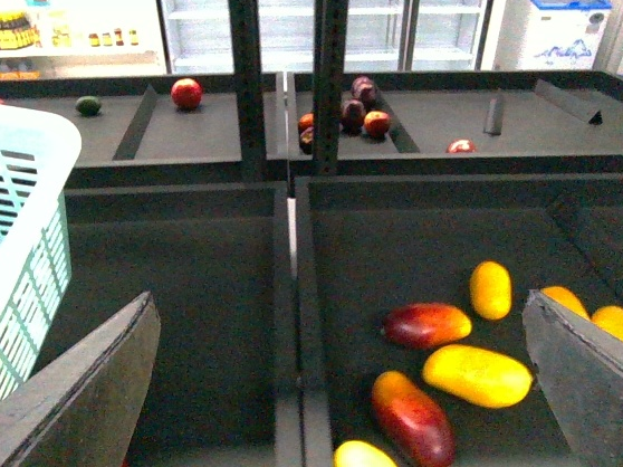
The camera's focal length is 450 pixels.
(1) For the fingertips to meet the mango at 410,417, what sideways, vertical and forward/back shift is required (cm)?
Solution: Approximately 11cm to the right, 37cm down and 22cm forward.
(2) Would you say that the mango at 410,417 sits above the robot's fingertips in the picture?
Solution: No.
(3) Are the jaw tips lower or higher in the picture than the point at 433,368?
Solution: The jaw tips are higher in the picture.
